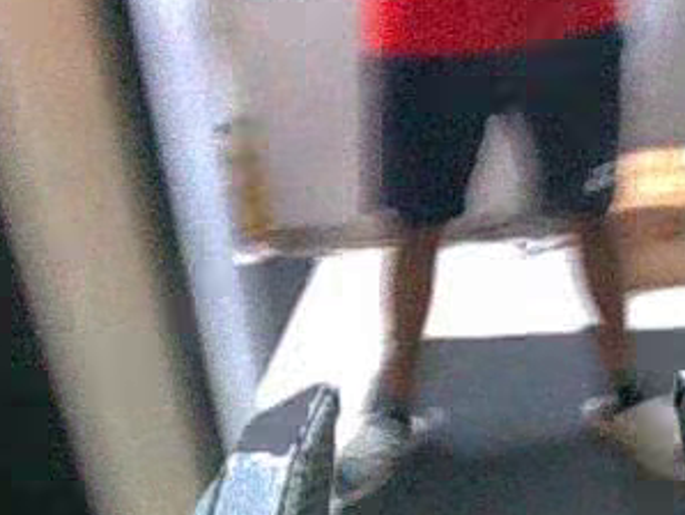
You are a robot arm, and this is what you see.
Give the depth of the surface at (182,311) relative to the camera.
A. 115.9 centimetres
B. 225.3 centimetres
A. 115.9 centimetres
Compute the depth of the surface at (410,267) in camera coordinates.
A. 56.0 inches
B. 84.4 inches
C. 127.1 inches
A. 56.0 inches
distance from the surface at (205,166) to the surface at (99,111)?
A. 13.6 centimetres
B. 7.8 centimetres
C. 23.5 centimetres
C. 23.5 centimetres
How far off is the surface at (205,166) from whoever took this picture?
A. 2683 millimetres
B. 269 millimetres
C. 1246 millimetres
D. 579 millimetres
C. 1246 millimetres
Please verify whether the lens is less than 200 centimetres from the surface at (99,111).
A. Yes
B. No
A. Yes
